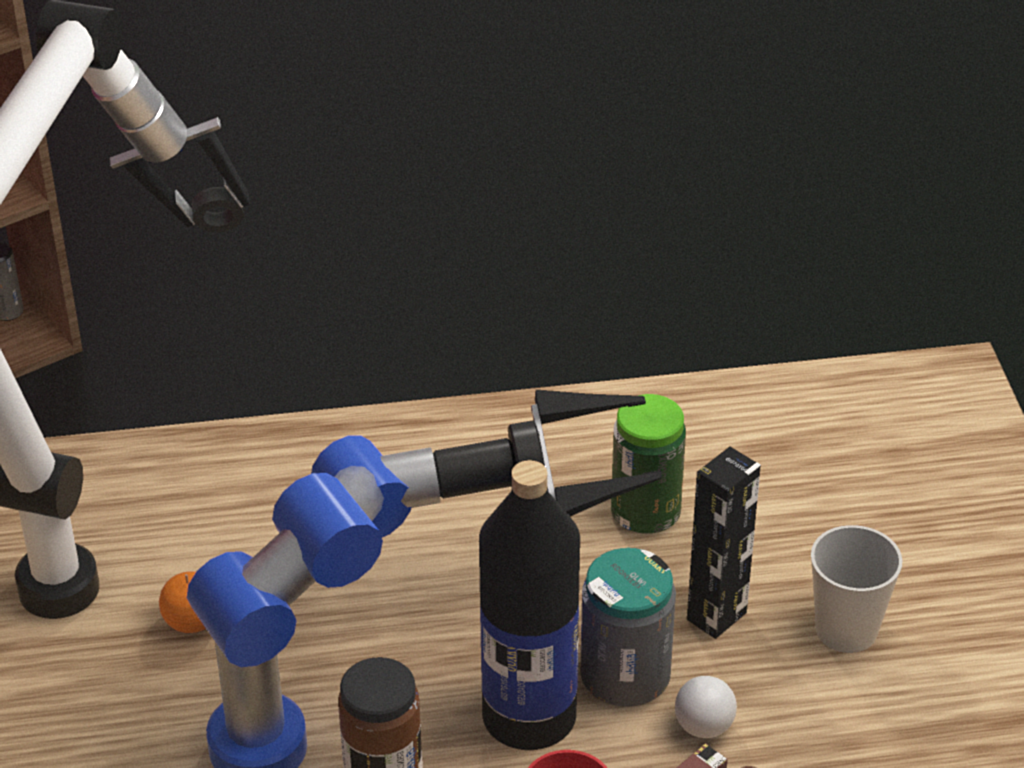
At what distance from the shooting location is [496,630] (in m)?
2.01

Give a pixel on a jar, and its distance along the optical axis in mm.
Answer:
[627,627], 2058 mm

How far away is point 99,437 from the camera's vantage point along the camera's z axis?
241.6 cm

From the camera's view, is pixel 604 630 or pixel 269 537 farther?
pixel 269 537

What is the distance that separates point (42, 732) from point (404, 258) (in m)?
2.02

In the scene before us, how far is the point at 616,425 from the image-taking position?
225.4cm

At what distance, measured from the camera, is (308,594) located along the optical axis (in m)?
2.25

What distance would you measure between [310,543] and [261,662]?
0.12 meters

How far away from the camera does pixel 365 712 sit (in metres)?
1.94

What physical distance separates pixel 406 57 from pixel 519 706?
263.7 cm

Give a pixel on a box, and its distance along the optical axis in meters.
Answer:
(722, 541), 2.111 meters

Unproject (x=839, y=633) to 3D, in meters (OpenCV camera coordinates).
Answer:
(0.310, 0.236, 2.167)

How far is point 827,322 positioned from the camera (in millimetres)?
3908

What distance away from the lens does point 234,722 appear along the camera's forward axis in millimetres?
2042

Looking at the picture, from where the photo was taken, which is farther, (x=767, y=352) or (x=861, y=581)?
(x=767, y=352)

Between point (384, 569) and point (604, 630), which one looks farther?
point (384, 569)

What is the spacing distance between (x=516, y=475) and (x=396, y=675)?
20.7 centimetres

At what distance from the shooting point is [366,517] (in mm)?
1960

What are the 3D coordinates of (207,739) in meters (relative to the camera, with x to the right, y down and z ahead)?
(-0.275, 0.322, 2.071)
